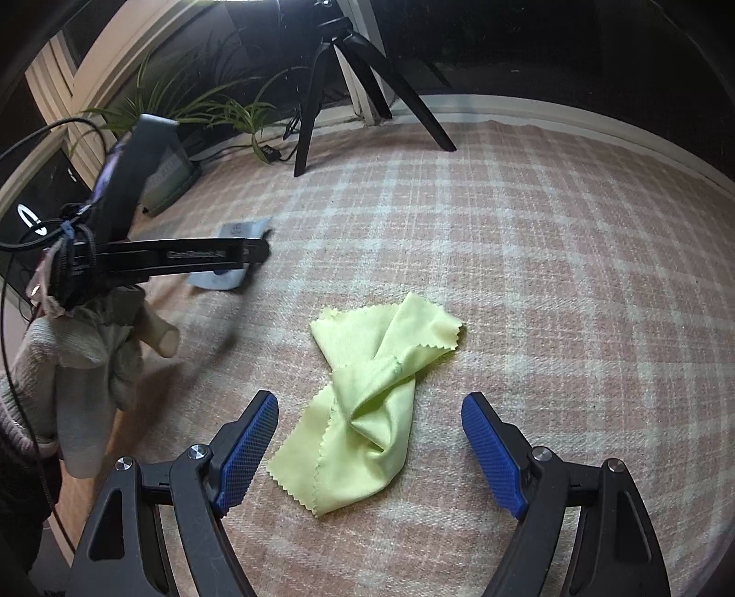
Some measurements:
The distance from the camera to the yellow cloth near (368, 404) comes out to 4.8 inches.
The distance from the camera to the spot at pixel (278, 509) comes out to 4.6 inches.
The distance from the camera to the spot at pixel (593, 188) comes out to 7.1 inches.
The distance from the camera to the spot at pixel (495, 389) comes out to 5.0 inches.
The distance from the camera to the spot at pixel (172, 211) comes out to 14.5 inches.
